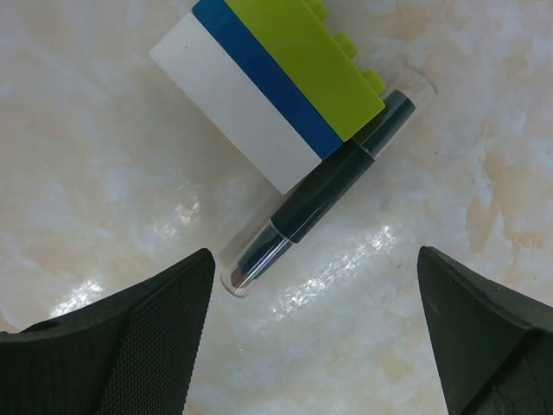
the point at 76,200 depth value: 171 mm
the point at 213,304/the point at 51,115 closer to camera: the point at 51,115
depth at the point at 244,168: 165 mm
the point at 127,175 distance from viewpoint: 167 mm
the point at 76,200 / the point at 244,168 distance: 75 mm
distance camera to the point at 488,187: 166 mm
camera depth of the point at 98,251: 179 mm
